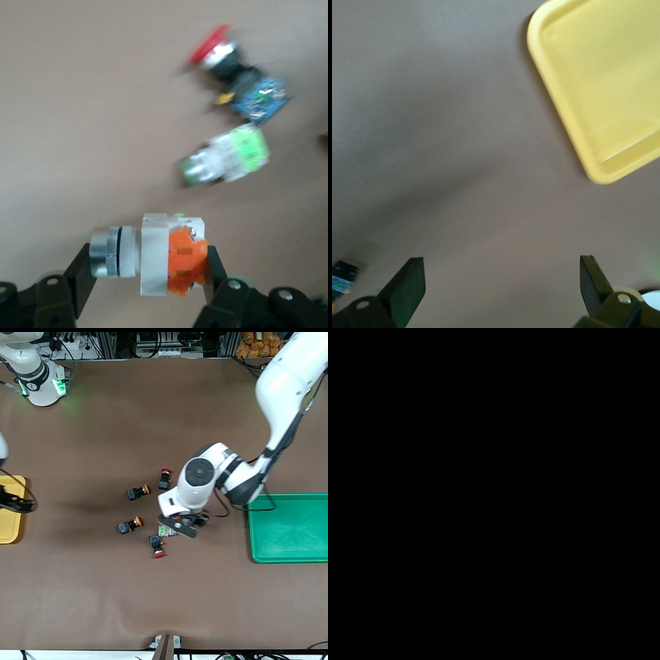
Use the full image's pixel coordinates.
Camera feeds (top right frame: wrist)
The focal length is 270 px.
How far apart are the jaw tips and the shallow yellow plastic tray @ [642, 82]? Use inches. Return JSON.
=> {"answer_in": 13}
